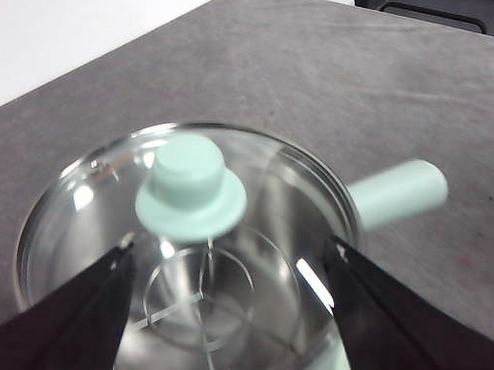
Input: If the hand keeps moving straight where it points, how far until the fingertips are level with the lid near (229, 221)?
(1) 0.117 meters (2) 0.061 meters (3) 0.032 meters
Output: 2
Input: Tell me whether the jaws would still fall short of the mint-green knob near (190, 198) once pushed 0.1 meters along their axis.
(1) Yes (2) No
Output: 2
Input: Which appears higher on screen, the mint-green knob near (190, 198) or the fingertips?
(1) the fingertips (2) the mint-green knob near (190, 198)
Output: 2
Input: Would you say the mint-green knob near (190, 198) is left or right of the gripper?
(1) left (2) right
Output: 1
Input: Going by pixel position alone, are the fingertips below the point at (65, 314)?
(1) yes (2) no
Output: 2
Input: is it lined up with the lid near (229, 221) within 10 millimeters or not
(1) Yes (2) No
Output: 2
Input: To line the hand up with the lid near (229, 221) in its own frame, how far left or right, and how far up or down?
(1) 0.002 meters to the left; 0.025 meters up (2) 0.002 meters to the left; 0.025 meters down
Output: 2
